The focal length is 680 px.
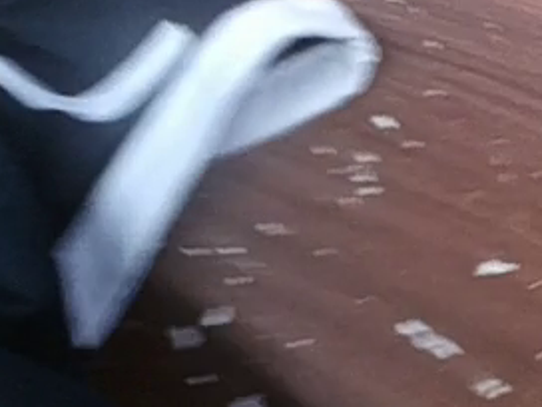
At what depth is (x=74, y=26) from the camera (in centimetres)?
16.9

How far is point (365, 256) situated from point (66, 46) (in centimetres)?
9.2

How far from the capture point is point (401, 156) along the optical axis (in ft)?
0.50

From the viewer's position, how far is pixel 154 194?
0.16 metres

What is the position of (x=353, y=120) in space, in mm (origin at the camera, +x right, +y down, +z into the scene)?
(19, -19, 158)

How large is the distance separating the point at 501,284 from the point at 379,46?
0.06 meters

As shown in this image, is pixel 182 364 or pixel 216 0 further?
pixel 216 0

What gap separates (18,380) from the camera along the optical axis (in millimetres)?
124

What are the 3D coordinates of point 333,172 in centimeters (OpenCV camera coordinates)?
(1.4, -0.7, 15.5)

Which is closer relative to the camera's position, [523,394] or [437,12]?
[523,394]

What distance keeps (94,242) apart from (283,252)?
43 millimetres

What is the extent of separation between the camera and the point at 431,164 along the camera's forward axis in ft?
0.50

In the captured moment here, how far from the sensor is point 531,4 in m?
0.16

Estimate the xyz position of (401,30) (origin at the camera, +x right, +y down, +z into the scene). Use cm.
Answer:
(3.3, -4.3, 16.4)

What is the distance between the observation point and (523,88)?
0.15 metres

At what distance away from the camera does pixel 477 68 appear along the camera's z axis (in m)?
0.16

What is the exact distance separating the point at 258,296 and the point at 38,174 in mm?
58

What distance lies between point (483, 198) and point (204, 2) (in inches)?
3.27

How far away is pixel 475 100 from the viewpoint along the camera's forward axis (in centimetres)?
15.5

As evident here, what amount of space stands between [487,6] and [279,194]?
7.2cm

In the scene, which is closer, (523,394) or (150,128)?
(523,394)
